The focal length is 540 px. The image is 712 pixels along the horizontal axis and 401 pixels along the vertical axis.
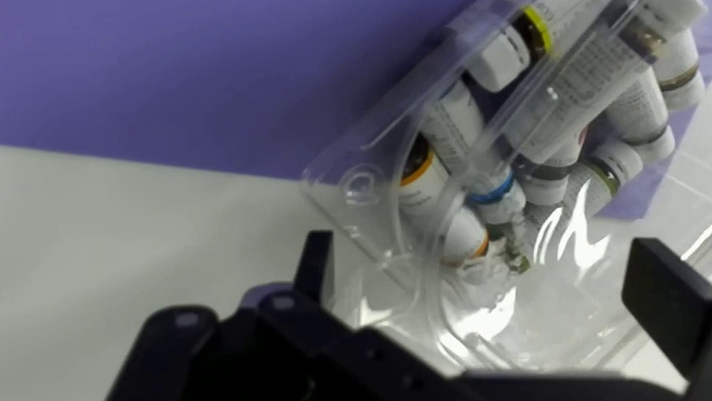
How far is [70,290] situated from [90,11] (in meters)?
0.103

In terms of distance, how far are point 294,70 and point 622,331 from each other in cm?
27.3

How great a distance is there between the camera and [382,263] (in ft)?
0.822

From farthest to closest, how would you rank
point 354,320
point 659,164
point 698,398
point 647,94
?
point 659,164, point 354,320, point 647,94, point 698,398

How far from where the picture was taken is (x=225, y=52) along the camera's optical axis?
0.626ft

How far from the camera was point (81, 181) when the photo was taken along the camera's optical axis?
7.63 inches

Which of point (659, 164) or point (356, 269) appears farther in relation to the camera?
point (659, 164)

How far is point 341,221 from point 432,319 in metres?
0.081

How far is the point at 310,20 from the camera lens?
19.6 cm

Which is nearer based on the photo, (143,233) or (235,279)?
(143,233)

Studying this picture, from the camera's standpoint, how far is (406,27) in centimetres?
20.9

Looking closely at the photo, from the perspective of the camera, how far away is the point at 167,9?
0.588 feet

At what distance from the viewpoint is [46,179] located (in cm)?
19.0

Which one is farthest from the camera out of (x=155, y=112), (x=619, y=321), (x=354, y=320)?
(x=619, y=321)

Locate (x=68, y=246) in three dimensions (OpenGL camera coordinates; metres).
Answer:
(-0.104, -0.017, -0.203)

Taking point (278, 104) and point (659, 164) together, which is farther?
point (659, 164)

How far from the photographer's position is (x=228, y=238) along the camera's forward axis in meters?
0.223

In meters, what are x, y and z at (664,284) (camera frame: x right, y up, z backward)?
(0.079, -0.021, -0.136)

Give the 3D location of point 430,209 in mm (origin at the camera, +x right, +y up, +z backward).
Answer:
(30, -4, -216)

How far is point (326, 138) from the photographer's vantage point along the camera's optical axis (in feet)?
0.715

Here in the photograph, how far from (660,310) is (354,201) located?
0.410 ft

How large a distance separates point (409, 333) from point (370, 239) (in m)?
0.067

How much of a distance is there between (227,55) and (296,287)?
0.102m
